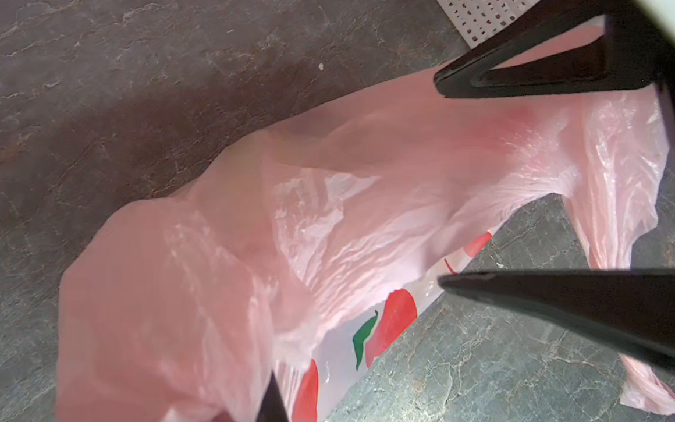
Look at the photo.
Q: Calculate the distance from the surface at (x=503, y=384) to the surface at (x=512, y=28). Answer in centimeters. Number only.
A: 31.5
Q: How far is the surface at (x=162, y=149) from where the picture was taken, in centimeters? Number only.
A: 31.6
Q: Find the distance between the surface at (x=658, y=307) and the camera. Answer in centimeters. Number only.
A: 12.0
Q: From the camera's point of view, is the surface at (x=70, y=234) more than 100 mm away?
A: Yes.
